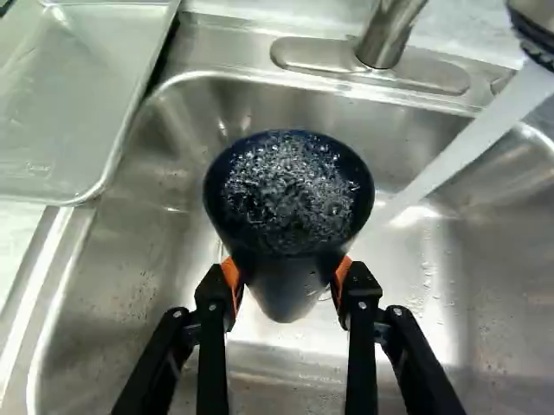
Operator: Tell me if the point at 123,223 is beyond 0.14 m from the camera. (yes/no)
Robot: yes
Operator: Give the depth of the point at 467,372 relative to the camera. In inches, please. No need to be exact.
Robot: ~13 in
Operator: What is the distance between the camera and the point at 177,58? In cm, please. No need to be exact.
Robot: ~26 cm
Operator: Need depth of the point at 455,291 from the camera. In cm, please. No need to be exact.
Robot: ~37 cm
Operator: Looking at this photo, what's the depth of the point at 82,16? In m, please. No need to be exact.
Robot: ~0.26 m
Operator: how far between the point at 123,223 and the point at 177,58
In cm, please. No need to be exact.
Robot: ~21 cm
